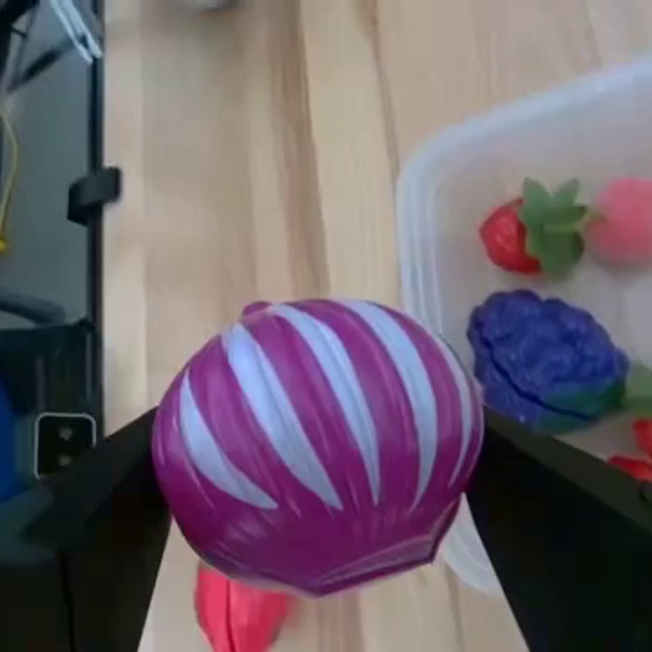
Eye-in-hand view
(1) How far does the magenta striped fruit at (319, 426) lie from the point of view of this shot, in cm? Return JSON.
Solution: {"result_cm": 7.5}
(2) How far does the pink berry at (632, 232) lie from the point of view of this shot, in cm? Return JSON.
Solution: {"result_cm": 20.9}
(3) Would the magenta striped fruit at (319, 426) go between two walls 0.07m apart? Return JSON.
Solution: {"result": true}
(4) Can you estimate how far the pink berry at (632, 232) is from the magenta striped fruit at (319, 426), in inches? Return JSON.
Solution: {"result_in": 7.5}
